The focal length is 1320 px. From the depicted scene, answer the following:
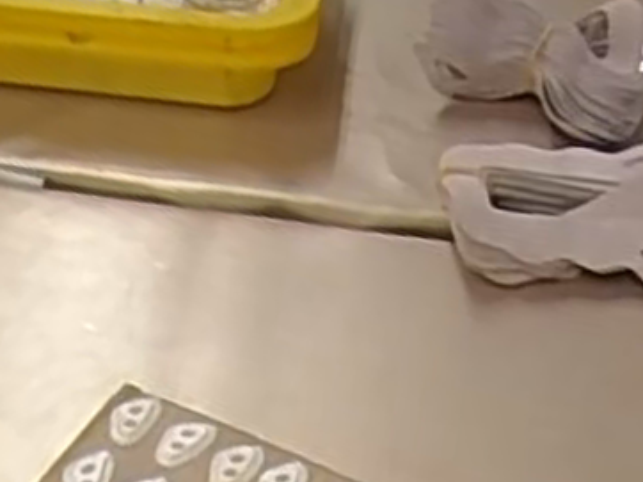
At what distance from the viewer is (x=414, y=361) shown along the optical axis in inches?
20.98

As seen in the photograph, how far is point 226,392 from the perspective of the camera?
20.36 inches

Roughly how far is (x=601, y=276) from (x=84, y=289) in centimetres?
22.1

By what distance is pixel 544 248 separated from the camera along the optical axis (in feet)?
1.876

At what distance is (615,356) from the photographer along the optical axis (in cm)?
54.8

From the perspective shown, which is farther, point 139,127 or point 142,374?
point 139,127

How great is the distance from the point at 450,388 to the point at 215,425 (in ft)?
0.307

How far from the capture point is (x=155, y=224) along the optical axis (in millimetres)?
591

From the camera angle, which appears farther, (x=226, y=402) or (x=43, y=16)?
(x=43, y=16)

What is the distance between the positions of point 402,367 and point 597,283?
0.342ft

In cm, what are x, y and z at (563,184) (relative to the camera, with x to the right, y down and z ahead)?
(11.0, -2.6, 60.5)

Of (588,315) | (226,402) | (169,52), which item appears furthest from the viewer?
(169,52)

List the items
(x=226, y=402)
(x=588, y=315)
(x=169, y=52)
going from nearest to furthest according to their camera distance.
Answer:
1. (x=226, y=402)
2. (x=588, y=315)
3. (x=169, y=52)

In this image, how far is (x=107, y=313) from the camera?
54.8cm

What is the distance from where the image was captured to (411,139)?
2.123ft

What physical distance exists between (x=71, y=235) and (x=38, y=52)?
4.22 inches

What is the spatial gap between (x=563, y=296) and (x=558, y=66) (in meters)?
0.132

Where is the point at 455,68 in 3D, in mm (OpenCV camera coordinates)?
(67, -87, 665)

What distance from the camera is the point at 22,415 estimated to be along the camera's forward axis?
0.507 meters

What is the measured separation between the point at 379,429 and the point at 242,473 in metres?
0.056

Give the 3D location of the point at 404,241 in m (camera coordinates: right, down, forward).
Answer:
(0.037, 0.000, 0.598)

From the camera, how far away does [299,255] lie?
588 millimetres
